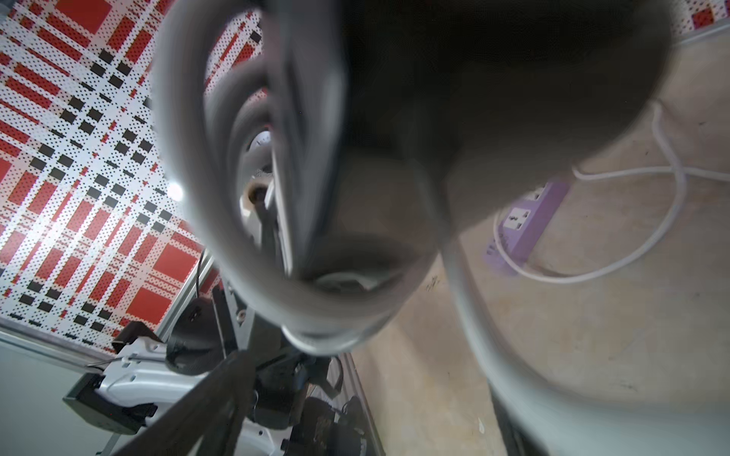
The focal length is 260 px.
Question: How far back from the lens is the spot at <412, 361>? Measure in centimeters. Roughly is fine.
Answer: It's about 48 cm away.

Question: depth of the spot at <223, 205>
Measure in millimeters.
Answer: Roughly 52 mm from the viewpoint.

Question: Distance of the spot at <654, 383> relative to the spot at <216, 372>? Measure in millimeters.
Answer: approx 339 mm

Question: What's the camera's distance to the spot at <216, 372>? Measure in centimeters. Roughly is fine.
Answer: 8 cm from the camera.

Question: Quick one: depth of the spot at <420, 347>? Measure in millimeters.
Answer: 477 mm or so.

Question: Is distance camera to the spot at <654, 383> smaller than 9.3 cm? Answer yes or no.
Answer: no

